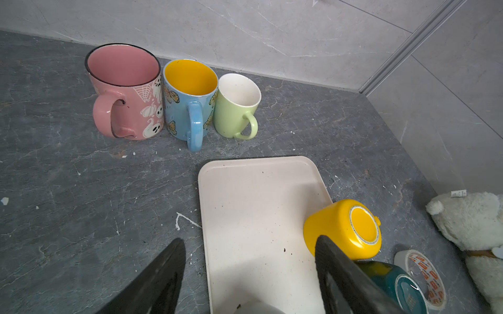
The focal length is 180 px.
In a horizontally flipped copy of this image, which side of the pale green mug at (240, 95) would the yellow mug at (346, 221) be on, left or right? Left
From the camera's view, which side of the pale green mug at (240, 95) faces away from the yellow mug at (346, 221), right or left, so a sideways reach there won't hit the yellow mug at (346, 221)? Left
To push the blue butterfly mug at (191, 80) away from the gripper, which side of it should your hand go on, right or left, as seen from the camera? Right
